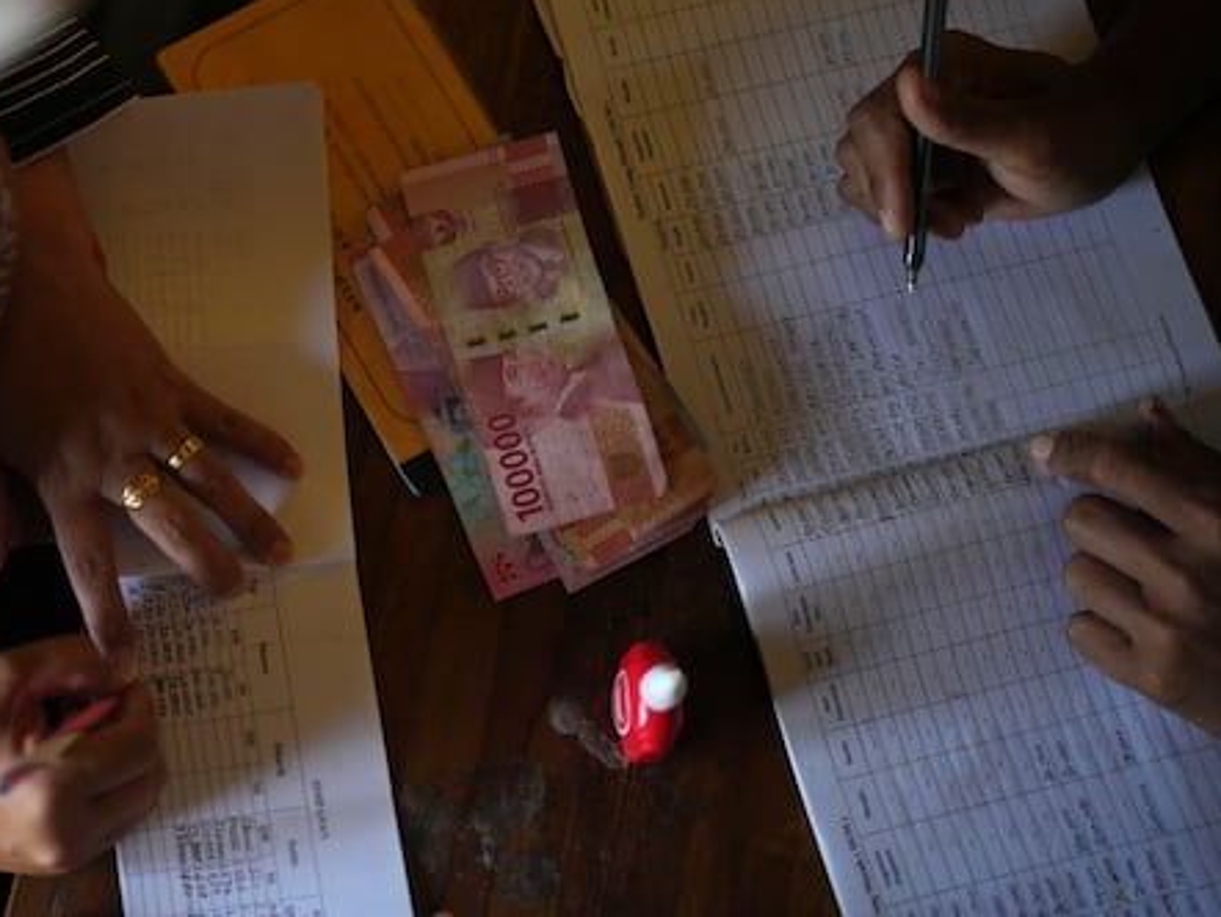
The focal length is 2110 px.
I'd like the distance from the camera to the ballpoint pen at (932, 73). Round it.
78 cm
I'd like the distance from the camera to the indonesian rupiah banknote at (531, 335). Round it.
81 cm
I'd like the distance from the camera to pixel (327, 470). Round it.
80 cm
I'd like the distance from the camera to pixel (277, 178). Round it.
83 cm
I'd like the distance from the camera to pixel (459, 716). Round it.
77 cm
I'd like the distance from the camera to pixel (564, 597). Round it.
78 cm
